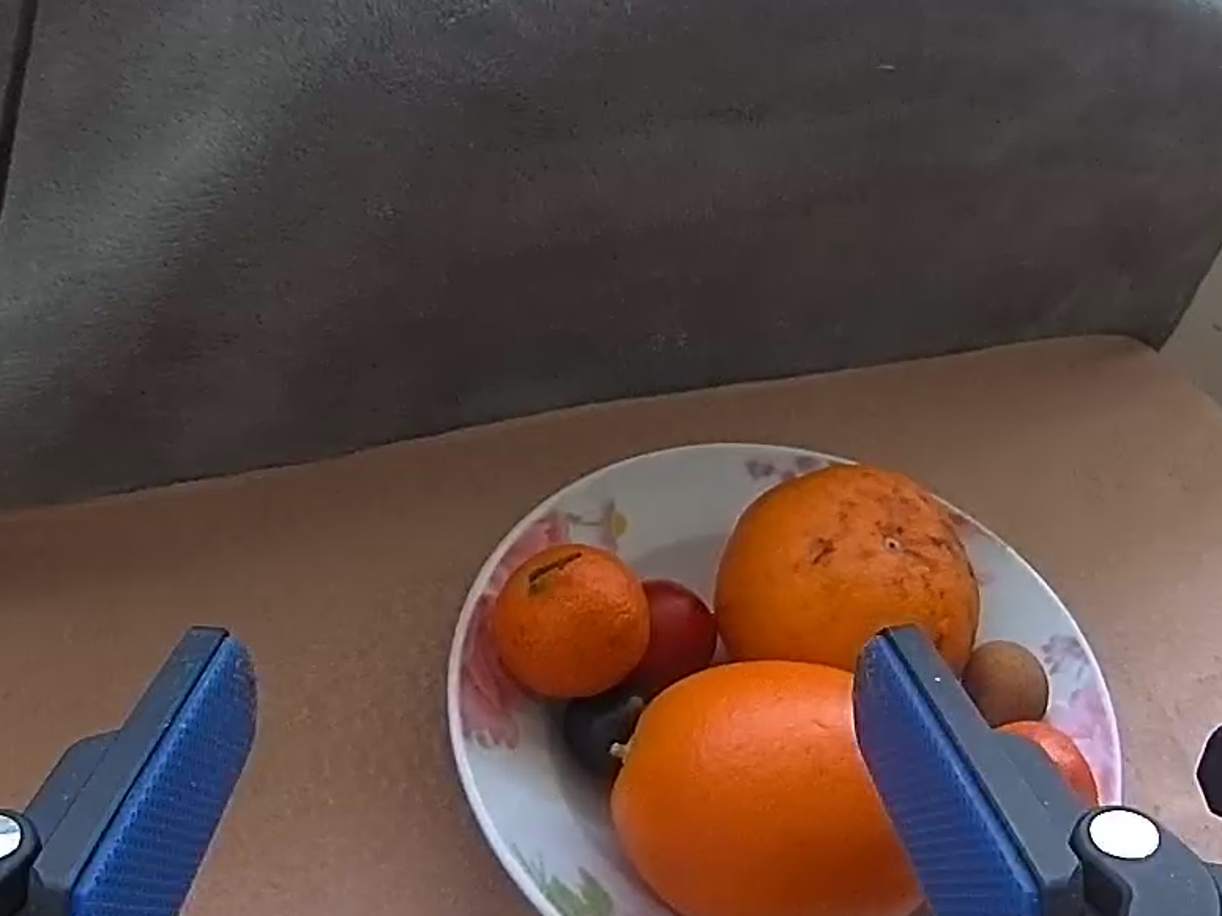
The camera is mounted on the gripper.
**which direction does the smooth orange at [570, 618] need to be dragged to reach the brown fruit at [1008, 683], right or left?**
right

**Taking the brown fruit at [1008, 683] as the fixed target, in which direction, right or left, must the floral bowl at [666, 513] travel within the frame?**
right

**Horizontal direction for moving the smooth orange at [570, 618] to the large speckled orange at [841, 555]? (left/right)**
right

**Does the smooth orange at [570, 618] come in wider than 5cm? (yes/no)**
no

